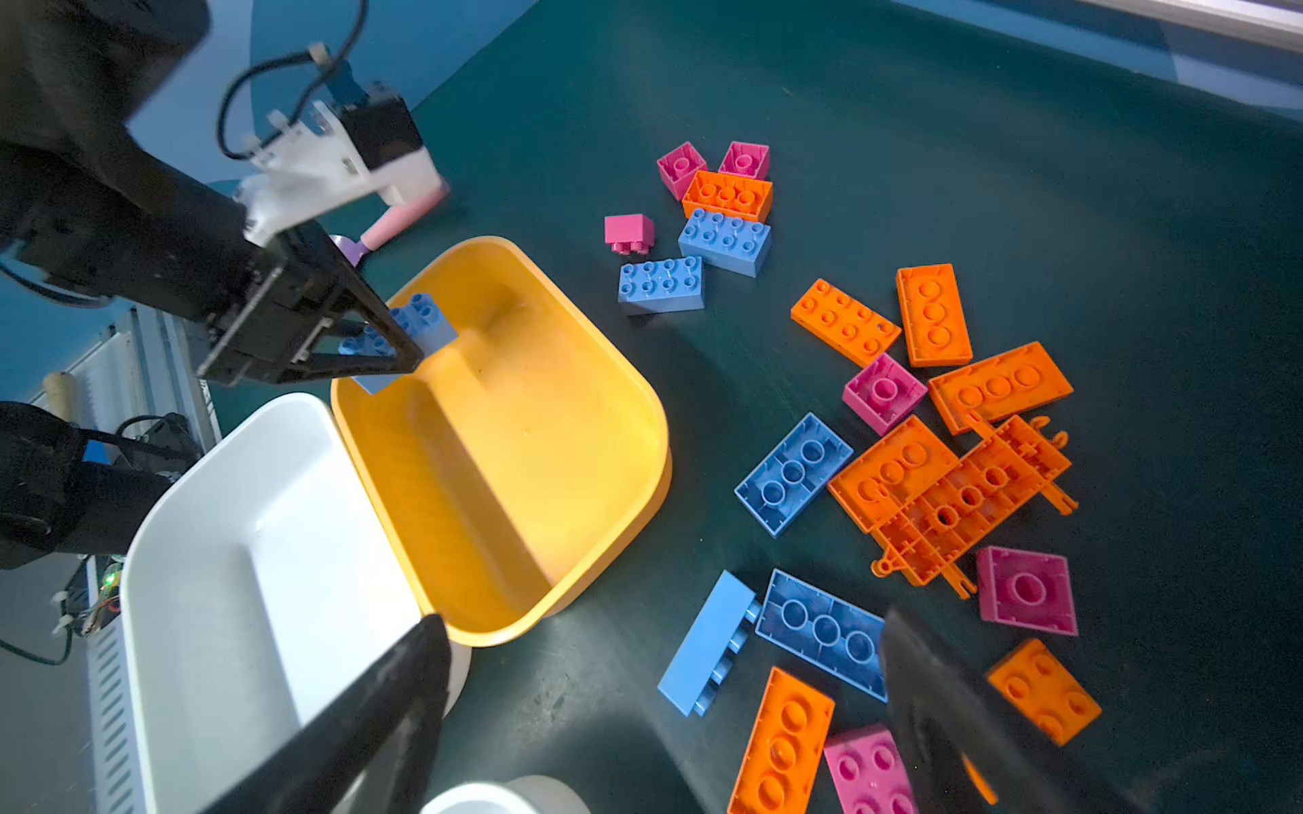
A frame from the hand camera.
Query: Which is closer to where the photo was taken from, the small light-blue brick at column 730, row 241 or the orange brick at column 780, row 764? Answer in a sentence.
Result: Of the orange brick at column 780, row 764 and the small light-blue brick at column 730, row 241, the one nearer the lens is the orange brick.
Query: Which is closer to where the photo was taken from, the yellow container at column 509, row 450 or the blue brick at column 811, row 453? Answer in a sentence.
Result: Of the blue brick at column 811, row 453 and the yellow container at column 509, row 450, the one nearer the lens is the blue brick.
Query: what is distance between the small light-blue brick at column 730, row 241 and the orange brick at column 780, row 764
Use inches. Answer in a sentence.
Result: The vector from the small light-blue brick at column 730, row 241 to the orange brick at column 780, row 764 has a length of 11.5 in.
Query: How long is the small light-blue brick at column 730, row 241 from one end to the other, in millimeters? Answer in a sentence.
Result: In real life, the small light-blue brick at column 730, row 241 is about 66 mm long.
